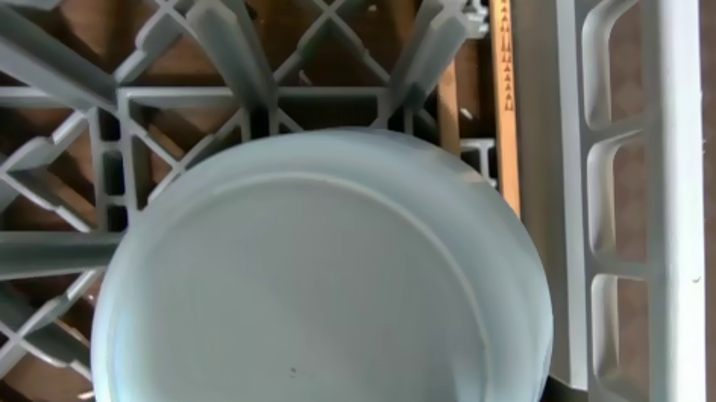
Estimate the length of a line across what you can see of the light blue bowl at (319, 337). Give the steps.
Real size ≈ 10.3 cm
Opposite edges: (98, 398), (534, 250)
Size in the image = √((534 − 98)² + (398 − 250)²) = 460 px
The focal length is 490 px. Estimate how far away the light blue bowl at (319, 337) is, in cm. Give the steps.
Distance = focal length × real size / size in the image = 490 × 10.3 / 460 = 11.0 cm
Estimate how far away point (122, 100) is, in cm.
16.4
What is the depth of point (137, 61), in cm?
16.7
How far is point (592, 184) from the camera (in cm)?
15.2
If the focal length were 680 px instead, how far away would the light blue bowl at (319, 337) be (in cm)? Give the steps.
Distance = focal length × real size / size in the image = 680 × 10.3 / 460 = 15.2 cm
